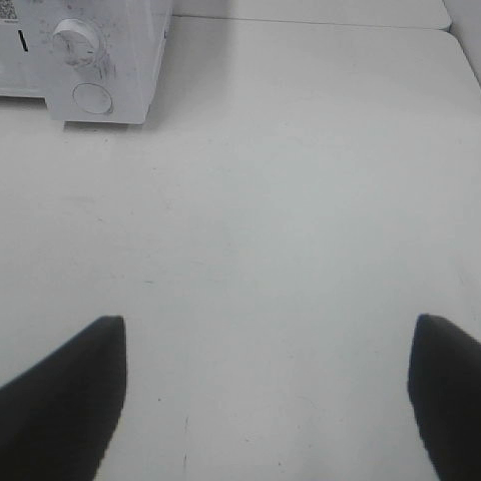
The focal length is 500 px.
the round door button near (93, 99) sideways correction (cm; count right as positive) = -16.0
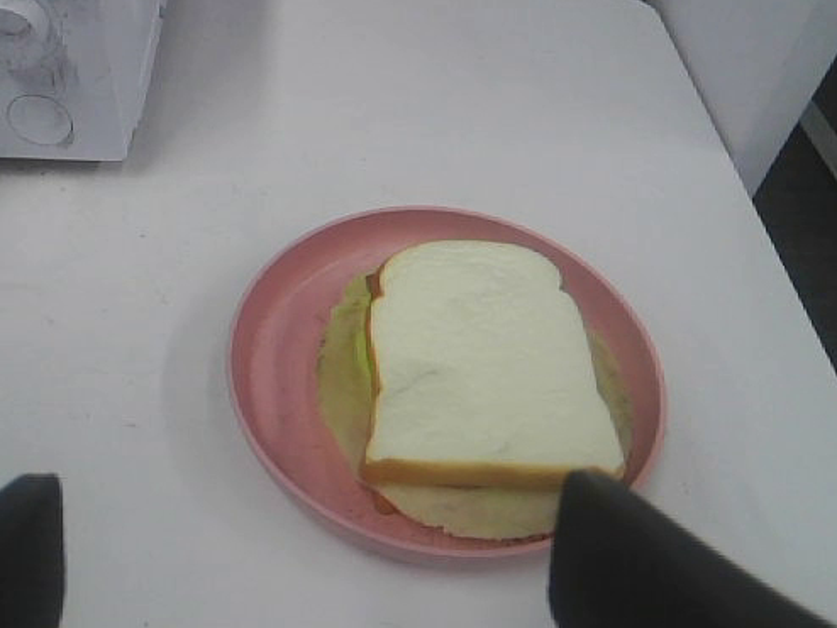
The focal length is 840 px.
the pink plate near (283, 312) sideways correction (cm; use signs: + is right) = -0.8
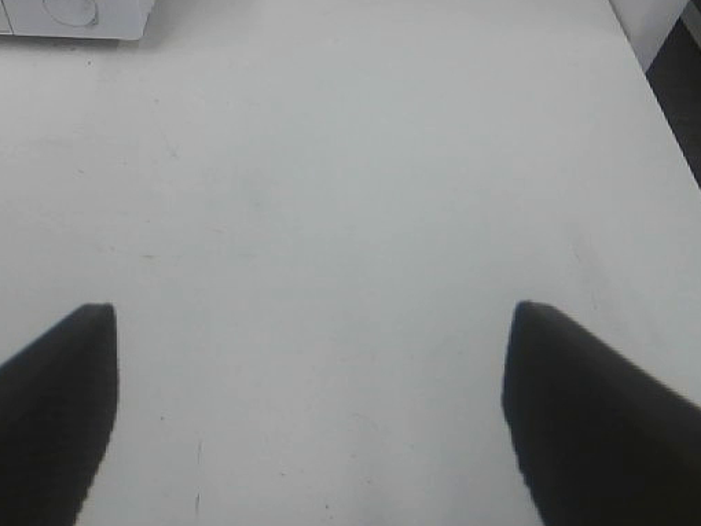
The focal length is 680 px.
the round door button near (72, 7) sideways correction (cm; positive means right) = -16.0
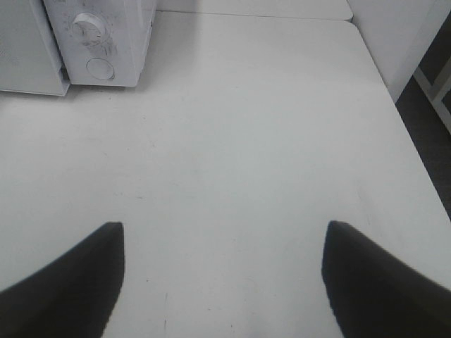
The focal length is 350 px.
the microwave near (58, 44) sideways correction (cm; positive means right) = -20.3
